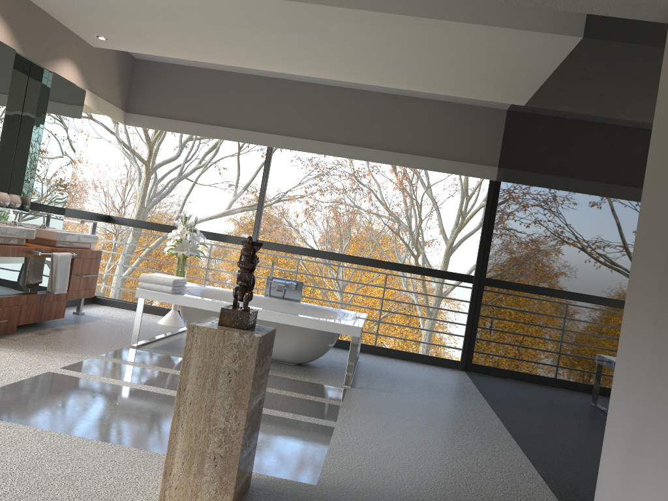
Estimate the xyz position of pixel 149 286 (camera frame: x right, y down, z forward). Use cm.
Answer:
(-157, 36, 490)

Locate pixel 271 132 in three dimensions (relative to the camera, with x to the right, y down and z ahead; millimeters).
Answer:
(-739, -1323, 6794)

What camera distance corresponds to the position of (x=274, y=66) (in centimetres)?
567

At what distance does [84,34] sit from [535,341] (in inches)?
197

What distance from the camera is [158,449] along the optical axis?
2.76 metres

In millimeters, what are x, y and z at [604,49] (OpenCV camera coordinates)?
(1600, -1156, 3423)

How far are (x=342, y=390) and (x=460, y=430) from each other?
1.02m

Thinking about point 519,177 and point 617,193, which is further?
point 519,177

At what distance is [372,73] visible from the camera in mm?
5394

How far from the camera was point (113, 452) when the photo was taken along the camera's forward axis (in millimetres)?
2639

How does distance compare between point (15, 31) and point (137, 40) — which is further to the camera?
point (137, 40)

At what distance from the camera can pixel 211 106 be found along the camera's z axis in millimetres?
6873

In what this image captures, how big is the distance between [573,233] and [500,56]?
1.76m

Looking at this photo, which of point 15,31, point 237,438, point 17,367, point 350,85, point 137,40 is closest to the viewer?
point 237,438

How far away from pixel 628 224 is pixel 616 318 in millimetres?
434

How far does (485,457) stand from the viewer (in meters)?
3.48

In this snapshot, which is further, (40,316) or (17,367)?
(40,316)

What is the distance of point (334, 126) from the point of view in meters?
6.73

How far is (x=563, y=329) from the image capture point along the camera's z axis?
333cm

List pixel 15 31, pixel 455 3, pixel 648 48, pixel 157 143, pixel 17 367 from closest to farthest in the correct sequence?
pixel 648 48 < pixel 17 367 < pixel 455 3 < pixel 15 31 < pixel 157 143

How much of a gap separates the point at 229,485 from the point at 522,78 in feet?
13.3

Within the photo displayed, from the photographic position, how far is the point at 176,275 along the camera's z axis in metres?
6.35

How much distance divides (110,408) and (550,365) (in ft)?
8.40
